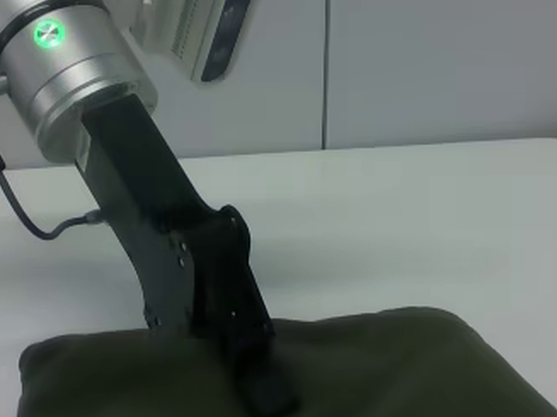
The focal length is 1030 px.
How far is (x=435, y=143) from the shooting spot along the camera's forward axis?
2.737ft

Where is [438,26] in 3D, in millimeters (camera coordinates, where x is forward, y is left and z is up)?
(800, -123, 141)

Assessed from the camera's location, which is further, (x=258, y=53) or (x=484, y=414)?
(x=258, y=53)

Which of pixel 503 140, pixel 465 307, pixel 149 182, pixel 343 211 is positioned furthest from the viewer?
pixel 503 140

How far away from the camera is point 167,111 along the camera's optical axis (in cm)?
76.7

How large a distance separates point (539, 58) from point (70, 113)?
0.504 m

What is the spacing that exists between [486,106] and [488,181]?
113mm

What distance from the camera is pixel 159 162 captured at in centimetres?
42.2

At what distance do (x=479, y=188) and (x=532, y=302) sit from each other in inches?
7.19

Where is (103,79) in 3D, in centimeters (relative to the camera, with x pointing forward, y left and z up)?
(43.2, 7.4, 5.4)

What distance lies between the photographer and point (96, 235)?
2.081 feet

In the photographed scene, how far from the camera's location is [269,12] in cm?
76.2

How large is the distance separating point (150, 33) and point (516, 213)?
29.5cm

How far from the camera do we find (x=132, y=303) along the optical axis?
0.548m

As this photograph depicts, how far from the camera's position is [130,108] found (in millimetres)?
436

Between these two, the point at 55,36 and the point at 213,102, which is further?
the point at 213,102

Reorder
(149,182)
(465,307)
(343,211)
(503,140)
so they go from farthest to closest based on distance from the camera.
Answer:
1. (503,140)
2. (343,211)
3. (465,307)
4. (149,182)

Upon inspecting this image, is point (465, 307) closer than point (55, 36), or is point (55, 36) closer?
point (55, 36)

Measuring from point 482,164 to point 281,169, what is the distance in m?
0.151

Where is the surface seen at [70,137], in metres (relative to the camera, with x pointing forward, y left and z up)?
(0.443, 0.090, 0.031)

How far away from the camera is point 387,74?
80.4cm

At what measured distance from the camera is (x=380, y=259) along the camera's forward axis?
2.000 feet

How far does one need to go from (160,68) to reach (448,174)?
0.224 m
